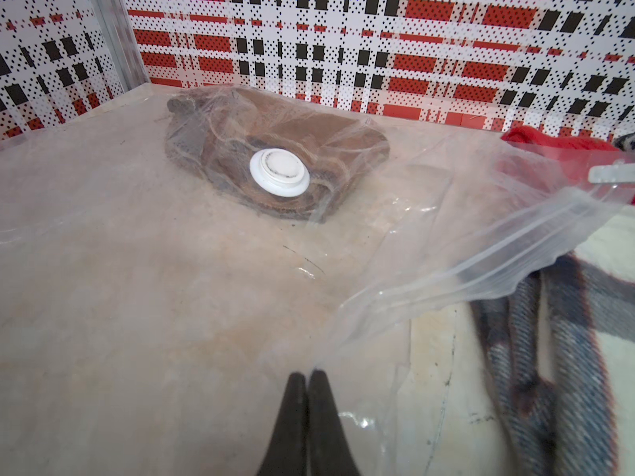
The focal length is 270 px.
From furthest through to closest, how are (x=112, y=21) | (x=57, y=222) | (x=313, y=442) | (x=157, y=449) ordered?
(x=112, y=21), (x=57, y=222), (x=157, y=449), (x=313, y=442)

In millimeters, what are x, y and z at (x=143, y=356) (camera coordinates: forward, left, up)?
(161, 108, -69)

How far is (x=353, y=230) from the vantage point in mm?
254

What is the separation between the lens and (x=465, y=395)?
0.546 ft

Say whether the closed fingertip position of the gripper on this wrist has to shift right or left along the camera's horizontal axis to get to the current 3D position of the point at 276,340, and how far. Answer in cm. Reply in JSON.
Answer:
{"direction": "left", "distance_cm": 2.3}

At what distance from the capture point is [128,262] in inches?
8.12

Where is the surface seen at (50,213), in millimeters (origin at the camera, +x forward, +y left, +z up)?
(234, 247, 21)

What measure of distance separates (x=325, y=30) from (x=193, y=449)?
1.753 feet

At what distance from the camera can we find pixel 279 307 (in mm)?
194

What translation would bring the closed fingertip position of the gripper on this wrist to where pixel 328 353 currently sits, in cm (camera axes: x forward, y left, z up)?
(8.1, -1.2, -2.1)

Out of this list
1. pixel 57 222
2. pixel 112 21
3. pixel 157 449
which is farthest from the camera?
pixel 112 21

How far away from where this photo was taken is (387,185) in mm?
307

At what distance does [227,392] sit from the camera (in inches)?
6.06

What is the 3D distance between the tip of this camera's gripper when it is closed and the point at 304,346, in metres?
0.083

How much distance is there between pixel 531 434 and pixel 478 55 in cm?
50.1

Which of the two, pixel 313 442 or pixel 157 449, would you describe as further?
pixel 157 449

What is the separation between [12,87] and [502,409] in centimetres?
61.8

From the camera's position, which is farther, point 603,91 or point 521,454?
point 603,91

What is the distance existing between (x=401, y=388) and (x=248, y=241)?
15.5 centimetres

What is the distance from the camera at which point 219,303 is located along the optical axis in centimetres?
19.1

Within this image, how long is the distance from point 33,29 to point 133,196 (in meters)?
0.324

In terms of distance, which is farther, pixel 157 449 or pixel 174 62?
pixel 174 62

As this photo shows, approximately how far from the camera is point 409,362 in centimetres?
17.7

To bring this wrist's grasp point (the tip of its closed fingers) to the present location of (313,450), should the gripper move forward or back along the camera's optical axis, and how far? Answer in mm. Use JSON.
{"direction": "back", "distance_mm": 32}

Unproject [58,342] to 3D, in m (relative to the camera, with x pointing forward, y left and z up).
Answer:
(0.160, 0.164, -0.062)

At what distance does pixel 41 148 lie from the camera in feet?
1.018

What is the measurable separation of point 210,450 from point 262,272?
11.0 centimetres
